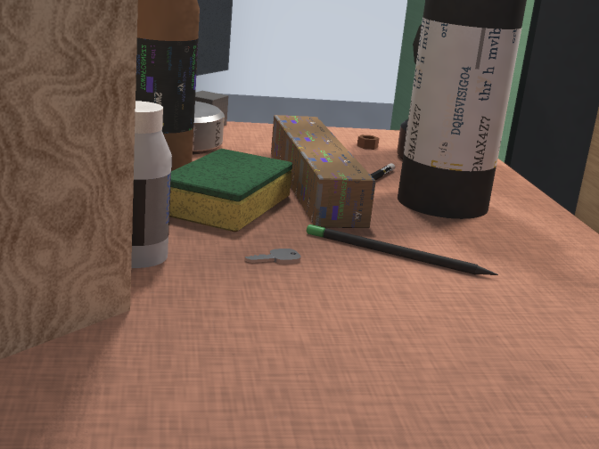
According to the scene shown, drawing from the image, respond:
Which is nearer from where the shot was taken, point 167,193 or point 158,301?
point 158,301

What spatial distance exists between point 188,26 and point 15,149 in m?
0.311

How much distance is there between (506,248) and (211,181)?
22.2cm

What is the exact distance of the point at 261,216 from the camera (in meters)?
0.628

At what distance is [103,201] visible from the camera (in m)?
0.423

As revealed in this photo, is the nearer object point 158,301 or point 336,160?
point 158,301

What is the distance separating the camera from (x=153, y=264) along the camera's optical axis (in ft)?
1.711

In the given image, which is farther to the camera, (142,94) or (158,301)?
(142,94)

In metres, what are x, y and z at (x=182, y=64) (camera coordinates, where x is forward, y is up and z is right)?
(0.662, 0.129, -0.094)

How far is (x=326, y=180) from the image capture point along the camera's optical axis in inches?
23.75

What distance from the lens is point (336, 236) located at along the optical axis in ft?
1.934

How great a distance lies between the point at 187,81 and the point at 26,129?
309mm

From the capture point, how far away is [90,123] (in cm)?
40.2

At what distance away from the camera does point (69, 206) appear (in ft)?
1.333

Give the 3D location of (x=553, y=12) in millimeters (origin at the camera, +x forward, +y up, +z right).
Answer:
(2410, 615, 734)

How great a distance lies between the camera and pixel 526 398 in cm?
41.4

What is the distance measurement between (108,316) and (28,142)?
11.6 centimetres
